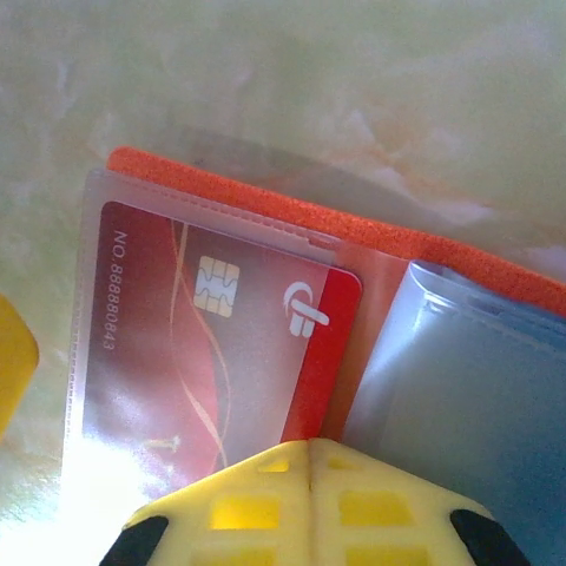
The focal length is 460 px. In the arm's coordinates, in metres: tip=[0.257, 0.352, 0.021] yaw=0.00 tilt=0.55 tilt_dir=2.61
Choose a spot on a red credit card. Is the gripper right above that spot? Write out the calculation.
Red credit card: at (219, 333)
Going straight down, the gripper lands at: (327, 444)
Error right in the picture ≈ -0.015 m
Error up in the picture ≈ 0.028 m
Picture right, in the arm's axes = (cos(yaw), sin(yaw)) = (cos(0.00), sin(0.00)) = (1.000, 0.000)
Picture up, in the arm's axes = (-sin(yaw), cos(yaw)) = (0.000, 1.000)
Move = error right · picture right + error up · picture up = -0.015 · (1.000, 0.000) + 0.028 · (0.000, 1.000) = (-0.015, 0.028) m
Goal = tip + move = (0.257, 0.352) + (-0.015, 0.028) = (0.242, 0.380) m
Distance to move = √((-0.015)² + 0.028²) = 0.032 m
Lined up (within 0.02 m)? 0.032 ≥ 0.02, so no
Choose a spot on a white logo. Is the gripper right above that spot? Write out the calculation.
White logo: at (303, 315)
Going straight down, the gripper lands at: (327, 444)
Error right in the picture ≈ 0.001 m
Error up in the picture ≈ 0.032 m
Picture right, in the arm's axes = (cos(yaw), sin(yaw)) = (cos(0.00), sin(0.00)) = (1.000, 0.000)
Picture up, in the arm's axes = (-sin(yaw), cos(yaw)) = (0.000, 1.000)
Move = error right · picture right + error up · picture up = 0.001 · (1.000, 0.000) + 0.032 · (0.000, 1.000) = (0.001, 0.032) m
Goal = tip + move = (0.257, 0.352) + (0.001, 0.032) = (0.258, 0.384) m
Distance to move = √(0.001² + 0.032²) = 0.032 m
Lined up (within 0.02 m)? 0.032 ≥ 0.02, so no
